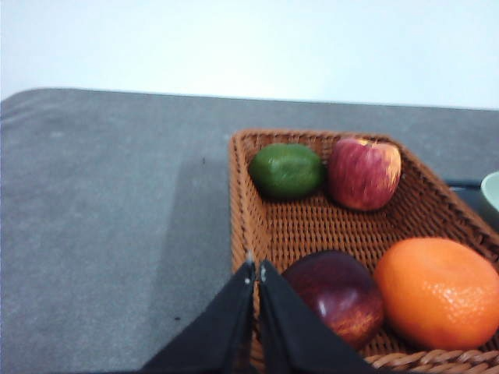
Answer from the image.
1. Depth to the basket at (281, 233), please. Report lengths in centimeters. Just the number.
33
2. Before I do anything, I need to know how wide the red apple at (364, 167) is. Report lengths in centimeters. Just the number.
7
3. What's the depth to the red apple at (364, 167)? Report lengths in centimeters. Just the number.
34
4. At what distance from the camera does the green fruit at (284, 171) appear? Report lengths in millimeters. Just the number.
350
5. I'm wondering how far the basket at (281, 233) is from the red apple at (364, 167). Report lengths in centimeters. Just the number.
10
